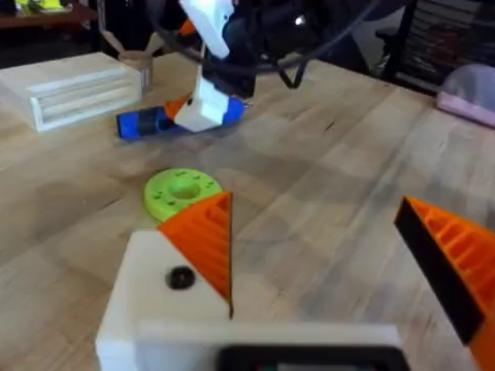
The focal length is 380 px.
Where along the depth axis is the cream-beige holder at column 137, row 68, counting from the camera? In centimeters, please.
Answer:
Roughly 65.8 centimeters.
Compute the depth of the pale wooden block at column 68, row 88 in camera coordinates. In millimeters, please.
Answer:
Somewhere near 571 millimeters.
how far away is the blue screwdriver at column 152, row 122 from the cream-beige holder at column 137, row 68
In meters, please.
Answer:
Around 0.168 meters, point to point.
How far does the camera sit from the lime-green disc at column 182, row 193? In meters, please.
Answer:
It's 0.452 meters away.
